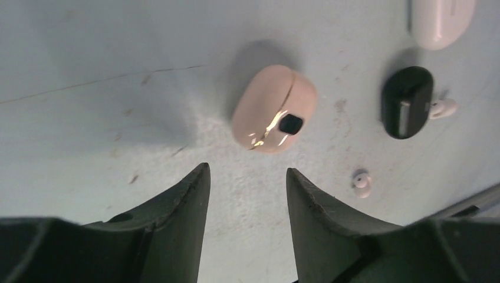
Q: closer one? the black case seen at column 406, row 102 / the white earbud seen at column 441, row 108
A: The black case is closer.
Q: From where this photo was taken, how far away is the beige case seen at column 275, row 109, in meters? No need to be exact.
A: The camera is 0.14 m from the beige case seen at column 275, row 109.
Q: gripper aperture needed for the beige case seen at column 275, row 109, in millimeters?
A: It measures about 40 mm.
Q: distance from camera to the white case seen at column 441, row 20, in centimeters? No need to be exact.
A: Looks like 16 cm.
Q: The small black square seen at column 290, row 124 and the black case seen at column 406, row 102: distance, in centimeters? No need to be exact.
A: ~10 cm
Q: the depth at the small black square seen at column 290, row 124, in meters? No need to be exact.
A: It's roughly 0.15 m from the lens.
